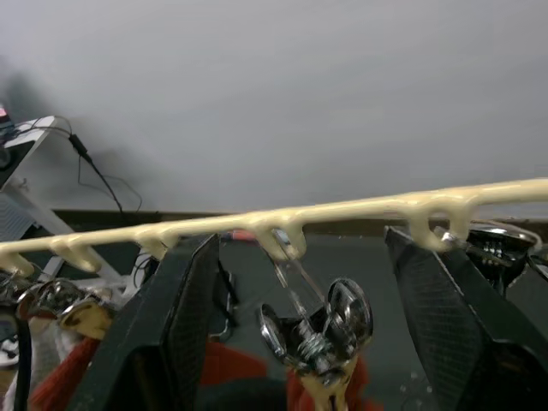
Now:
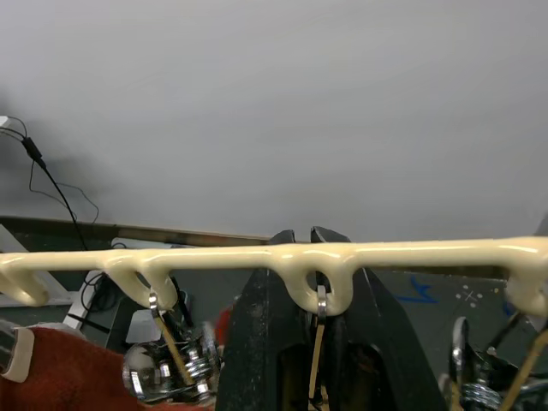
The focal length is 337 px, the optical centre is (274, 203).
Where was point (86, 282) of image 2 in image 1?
[136, 266]
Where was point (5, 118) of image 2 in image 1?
[52, 118]
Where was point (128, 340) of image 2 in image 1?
hidden
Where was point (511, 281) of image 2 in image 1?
on the gripper
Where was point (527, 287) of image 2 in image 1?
on the gripper
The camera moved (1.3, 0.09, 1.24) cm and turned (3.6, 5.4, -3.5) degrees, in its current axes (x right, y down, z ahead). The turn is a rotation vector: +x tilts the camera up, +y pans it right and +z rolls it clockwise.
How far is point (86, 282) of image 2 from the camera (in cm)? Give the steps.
Match in image 1: (136, 266)
Lens distortion: small
With the camera's turn undone = (136, 266) rotated by (-3.6, -5.4, 3.5) degrees = (91, 282)
Disparity in x = 91 − 86 = 5 px, too small to triangulate
Depth ≈ 109.2 cm
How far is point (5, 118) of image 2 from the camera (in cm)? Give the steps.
Match in image 1: (52, 118)
Lens distortion: small
With the camera's turn undone = (52, 118) rotated by (-3.6, -5.4, 3.5) degrees = (13, 120)
Disparity in x = 13 − 5 = 8 px, too small to triangulate
Depth ≈ 85.4 cm
